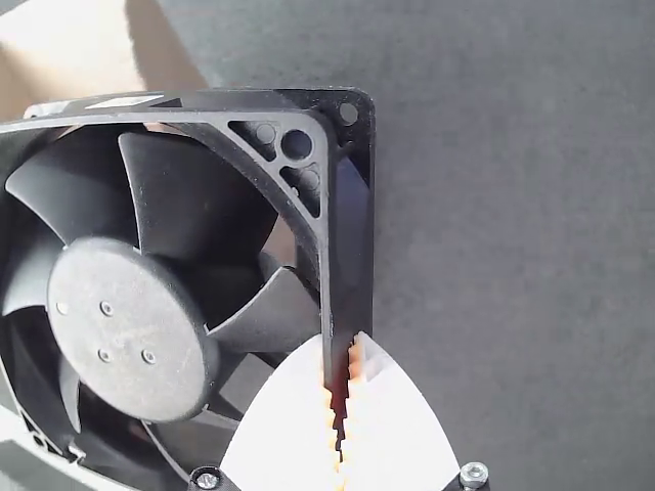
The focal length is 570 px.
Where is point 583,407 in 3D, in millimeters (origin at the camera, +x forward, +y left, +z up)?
(333, -167, -101)

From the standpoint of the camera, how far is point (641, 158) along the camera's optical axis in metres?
0.311

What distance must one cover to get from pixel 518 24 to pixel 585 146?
0.317 ft

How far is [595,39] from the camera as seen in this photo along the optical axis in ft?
1.038

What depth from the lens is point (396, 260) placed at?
0.383 metres

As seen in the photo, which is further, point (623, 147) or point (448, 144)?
point (448, 144)

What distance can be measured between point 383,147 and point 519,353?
0.168 metres

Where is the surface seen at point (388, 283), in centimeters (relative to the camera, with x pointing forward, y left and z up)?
(38.7, -3.6, -1.8)

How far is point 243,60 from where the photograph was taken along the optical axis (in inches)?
16.75

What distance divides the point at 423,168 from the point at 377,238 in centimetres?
5.8

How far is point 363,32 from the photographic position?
1.258 ft

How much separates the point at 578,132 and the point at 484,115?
0.066 m

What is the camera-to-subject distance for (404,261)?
38.1 centimetres

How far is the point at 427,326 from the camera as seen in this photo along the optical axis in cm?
37.7

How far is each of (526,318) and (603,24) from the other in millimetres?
212

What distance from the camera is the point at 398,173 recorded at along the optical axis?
1.246 feet

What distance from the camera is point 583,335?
33.3 centimetres

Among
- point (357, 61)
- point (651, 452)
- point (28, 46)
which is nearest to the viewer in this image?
point (651, 452)

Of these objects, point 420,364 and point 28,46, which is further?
point 28,46

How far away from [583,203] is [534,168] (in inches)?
1.58

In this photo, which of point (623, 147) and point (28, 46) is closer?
point (623, 147)

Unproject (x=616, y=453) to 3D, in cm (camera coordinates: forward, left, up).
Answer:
(32.1, -19.5, -13.6)

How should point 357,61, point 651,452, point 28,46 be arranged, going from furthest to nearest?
point 28,46
point 357,61
point 651,452
